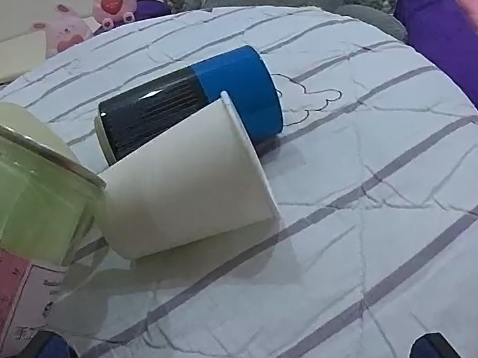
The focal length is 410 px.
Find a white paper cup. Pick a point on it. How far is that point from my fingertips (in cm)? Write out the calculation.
Where the fingertips would meet: at (240, 333), depth ≈ 12.9 cm
White paper cup: at (198, 181), depth ≈ 18.9 cm
Ahead = object depth − fingertip depth = 18.9 − 12.9 = 6.0 cm
Right of the fingertips ≈ -1.9 cm
Down from the fingertips ≈ -5.5 cm
Total distance = √(ahead² + right² + down²) = √(6.0² + (-1.9)² + (-5.5)²) = 8.4 cm
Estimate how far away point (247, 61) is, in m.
0.239
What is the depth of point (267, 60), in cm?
35.5
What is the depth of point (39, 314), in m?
0.155
